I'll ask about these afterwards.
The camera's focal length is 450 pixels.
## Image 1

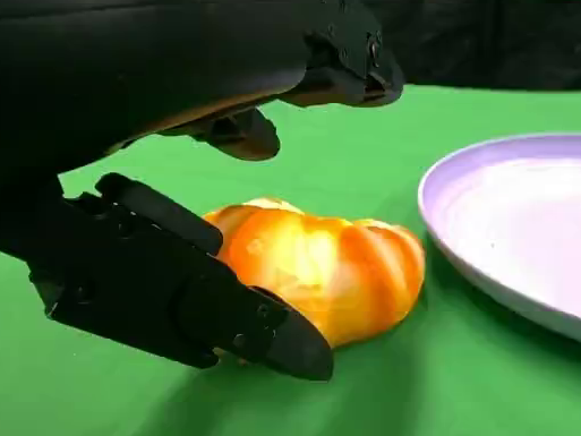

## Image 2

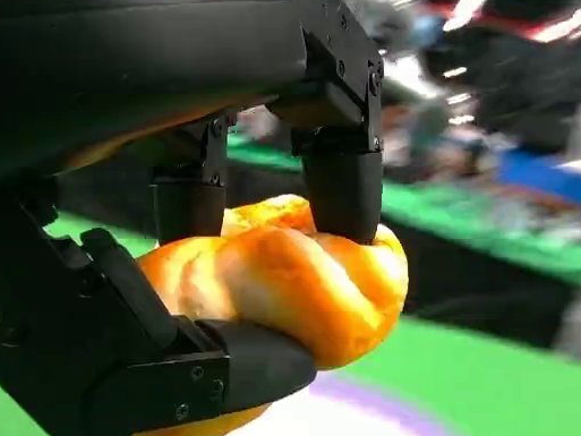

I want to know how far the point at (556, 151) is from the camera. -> 2.083 meters
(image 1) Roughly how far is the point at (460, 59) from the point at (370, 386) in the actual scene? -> 0.851 meters
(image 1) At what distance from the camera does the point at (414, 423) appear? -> 0.148 meters
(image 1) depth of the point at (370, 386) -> 0.162 meters
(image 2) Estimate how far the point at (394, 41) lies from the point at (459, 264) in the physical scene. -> 1.176 meters
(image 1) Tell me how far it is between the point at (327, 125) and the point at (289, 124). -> 0.043 meters
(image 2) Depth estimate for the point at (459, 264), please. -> 0.893 meters
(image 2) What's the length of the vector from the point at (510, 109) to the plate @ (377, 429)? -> 2.339 meters
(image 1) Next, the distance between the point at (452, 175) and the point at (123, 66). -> 0.234 meters
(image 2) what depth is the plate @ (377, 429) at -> 0.296 meters
